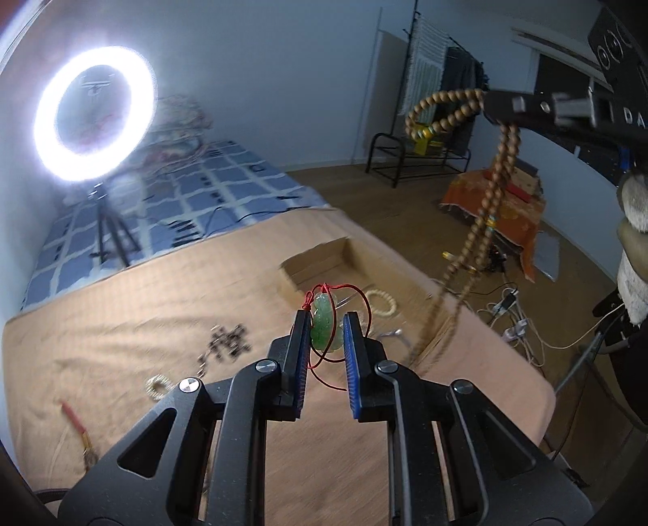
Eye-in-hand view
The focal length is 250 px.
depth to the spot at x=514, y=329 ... 77.0 cm
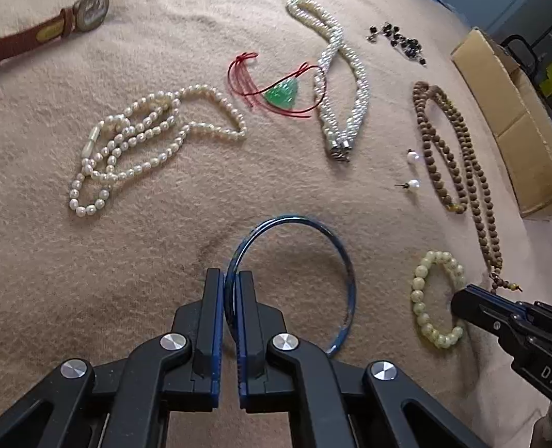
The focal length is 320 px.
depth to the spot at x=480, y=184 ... 25.5 cm
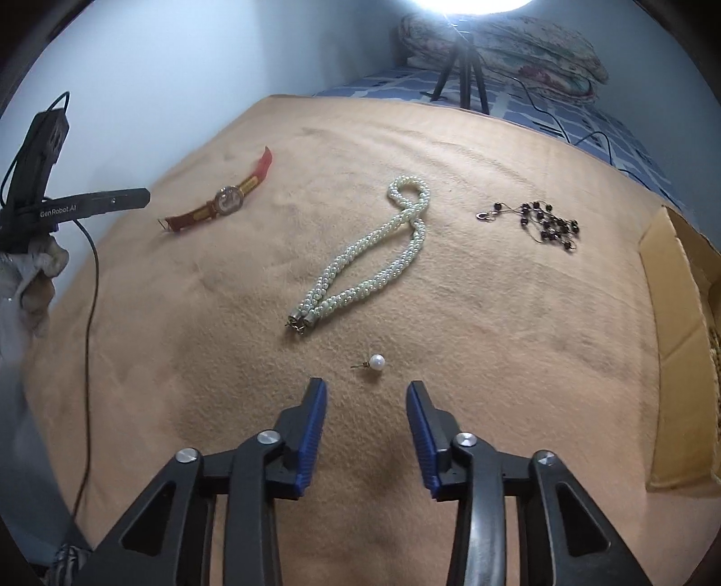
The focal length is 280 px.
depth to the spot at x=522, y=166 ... 25.3 cm
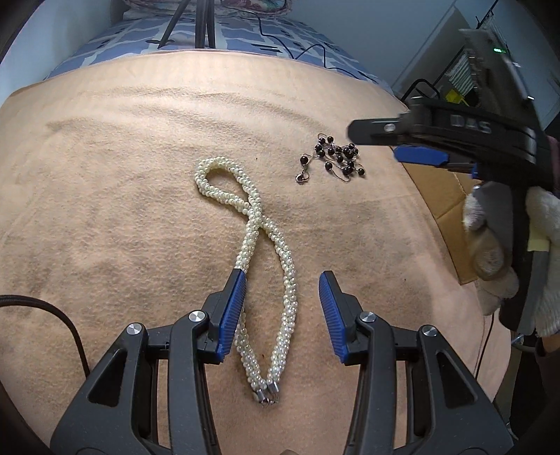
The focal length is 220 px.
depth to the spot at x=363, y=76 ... 51.5 cm
